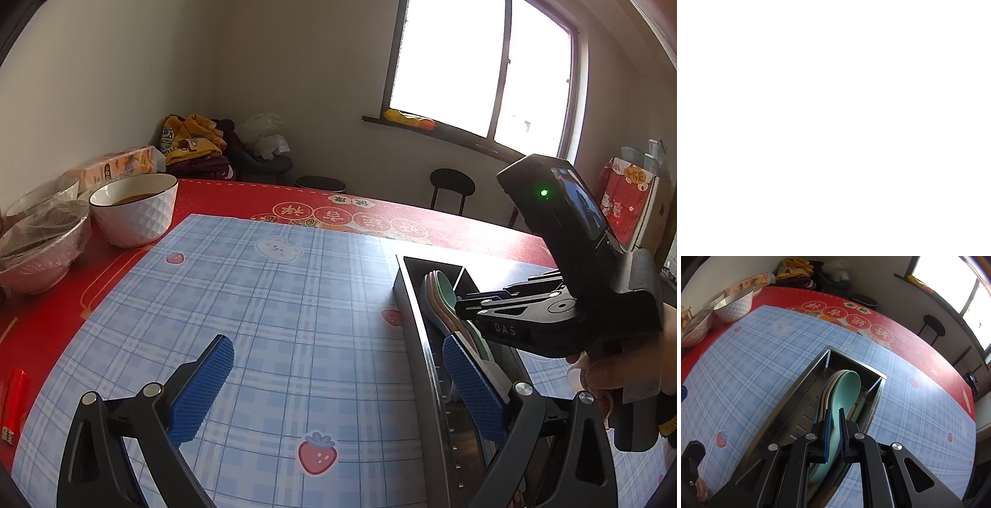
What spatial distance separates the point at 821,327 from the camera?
250mm

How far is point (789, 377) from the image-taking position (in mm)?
176

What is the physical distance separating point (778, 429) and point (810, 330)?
208 millimetres

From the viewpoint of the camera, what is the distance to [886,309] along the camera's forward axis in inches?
33.43

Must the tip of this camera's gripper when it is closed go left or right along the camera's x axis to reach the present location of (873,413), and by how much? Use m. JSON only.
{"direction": "right", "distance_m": 0.043}

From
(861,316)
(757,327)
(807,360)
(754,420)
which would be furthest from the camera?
(861,316)

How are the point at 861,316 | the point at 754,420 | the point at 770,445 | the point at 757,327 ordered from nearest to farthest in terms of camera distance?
the point at 770,445, the point at 754,420, the point at 757,327, the point at 861,316

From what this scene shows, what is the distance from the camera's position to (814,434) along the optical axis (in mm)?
81

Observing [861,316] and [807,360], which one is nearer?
[807,360]

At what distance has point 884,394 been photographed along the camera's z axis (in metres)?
0.19

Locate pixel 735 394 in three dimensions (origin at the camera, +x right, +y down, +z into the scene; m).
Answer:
(-0.159, 0.016, 0.144)

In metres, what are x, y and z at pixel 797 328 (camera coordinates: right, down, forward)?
(-0.083, -0.126, 0.238)

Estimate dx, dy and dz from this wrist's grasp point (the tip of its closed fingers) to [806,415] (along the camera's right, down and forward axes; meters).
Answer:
(-0.038, 0.004, 0.024)

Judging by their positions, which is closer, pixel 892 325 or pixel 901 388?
pixel 901 388

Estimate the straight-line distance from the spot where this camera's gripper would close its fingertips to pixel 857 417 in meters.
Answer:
0.04

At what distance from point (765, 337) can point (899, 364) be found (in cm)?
29.9

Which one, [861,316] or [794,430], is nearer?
[794,430]

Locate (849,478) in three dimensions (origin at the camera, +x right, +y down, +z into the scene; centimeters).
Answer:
(2.0, 12.2, 11.9)

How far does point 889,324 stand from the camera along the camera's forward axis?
327mm

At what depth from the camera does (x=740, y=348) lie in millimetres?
188

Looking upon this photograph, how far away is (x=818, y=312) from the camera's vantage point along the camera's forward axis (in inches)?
11.38

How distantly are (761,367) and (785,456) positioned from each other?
0.17 metres

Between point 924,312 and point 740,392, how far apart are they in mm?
1256

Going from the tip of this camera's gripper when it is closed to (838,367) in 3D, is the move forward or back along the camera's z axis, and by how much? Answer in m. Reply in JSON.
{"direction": "forward", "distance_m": 0.053}

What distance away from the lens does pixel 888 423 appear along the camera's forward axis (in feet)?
0.55

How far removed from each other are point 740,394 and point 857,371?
186mm

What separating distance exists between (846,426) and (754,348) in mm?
223
